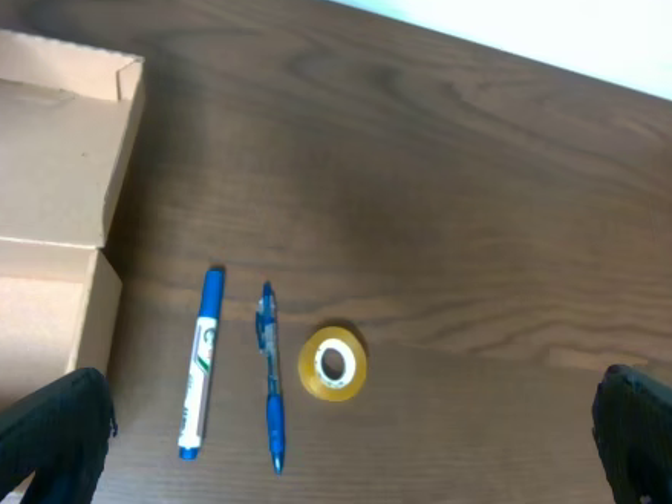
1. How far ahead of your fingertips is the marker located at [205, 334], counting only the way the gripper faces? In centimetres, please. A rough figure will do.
24 centimetres
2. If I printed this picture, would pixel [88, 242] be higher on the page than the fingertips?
yes
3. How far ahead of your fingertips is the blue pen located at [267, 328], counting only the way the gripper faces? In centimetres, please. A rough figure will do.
26 centimetres
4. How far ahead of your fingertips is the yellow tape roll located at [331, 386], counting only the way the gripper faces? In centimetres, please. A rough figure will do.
23 centimetres
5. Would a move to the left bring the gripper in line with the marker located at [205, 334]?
yes
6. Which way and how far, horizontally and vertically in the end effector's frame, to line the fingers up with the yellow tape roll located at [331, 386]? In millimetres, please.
16 millimetres left / 207 millimetres down
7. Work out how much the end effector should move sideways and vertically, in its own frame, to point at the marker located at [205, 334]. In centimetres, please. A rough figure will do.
11 centimetres left / 16 centimetres down
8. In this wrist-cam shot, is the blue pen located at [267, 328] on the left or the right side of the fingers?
left
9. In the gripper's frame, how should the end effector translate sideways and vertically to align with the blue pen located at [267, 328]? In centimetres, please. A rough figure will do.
7 centimetres left / 17 centimetres down
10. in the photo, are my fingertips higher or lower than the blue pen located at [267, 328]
lower
